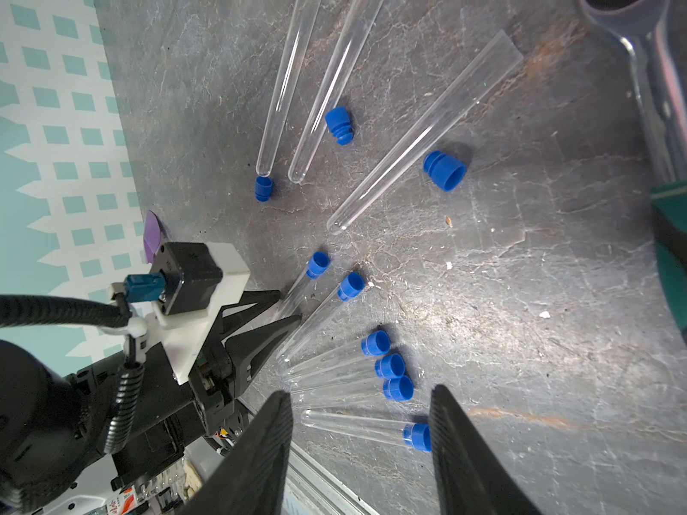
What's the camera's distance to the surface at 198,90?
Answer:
33.0 centimetres
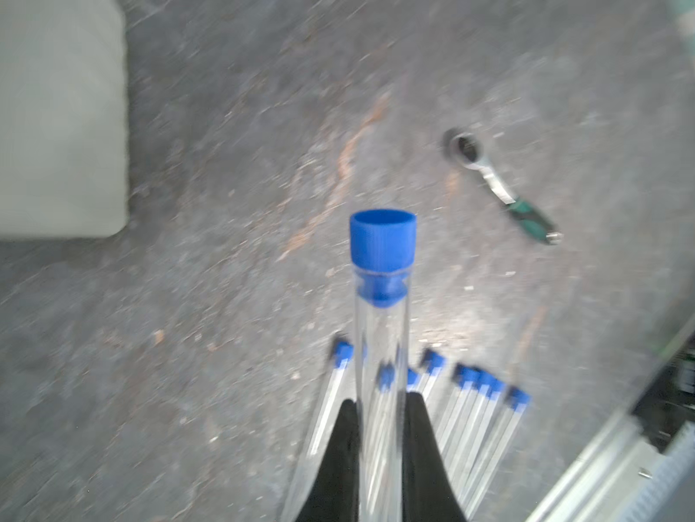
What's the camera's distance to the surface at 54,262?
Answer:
23.8 centimetres
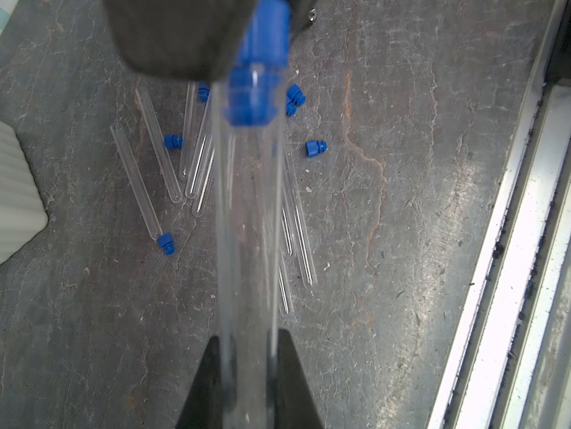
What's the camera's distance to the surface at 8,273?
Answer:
31.7 centimetres
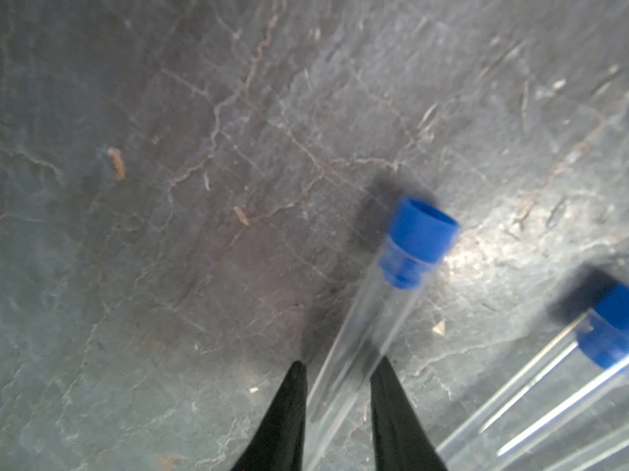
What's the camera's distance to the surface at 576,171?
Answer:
6.1 centimetres
